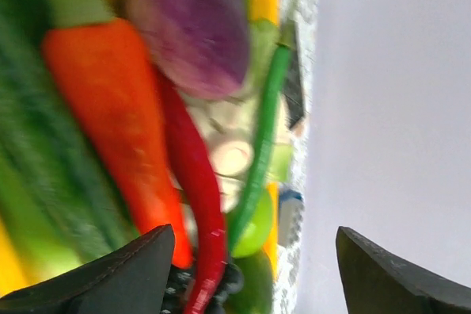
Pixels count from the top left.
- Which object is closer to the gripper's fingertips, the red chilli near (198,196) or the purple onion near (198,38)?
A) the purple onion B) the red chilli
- B)
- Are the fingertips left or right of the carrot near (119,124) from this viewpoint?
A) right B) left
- A)
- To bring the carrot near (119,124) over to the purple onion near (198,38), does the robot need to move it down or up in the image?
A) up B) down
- A)
